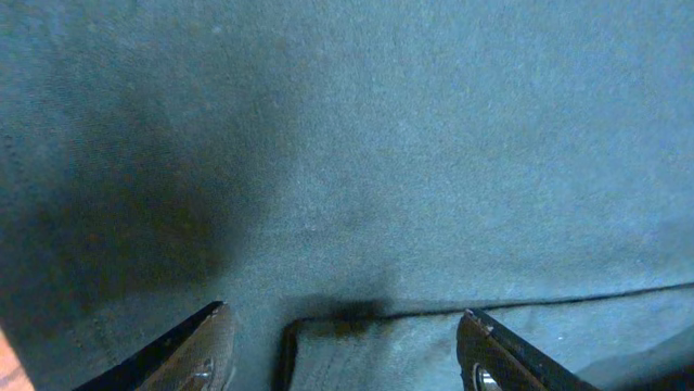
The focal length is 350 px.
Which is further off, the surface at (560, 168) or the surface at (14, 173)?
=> It's the surface at (560, 168).
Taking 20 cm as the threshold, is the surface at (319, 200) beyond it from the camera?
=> Nope
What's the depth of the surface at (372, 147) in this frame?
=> It's 13.2 cm away.
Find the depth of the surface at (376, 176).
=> The camera is 13.3 cm from the surface at (376, 176).
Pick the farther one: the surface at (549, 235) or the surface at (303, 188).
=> The surface at (549, 235) is the more distant one.
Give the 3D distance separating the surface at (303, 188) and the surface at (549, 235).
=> About 11.4 cm, straight-line.
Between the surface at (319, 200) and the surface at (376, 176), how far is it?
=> It comes to 2.4 cm.
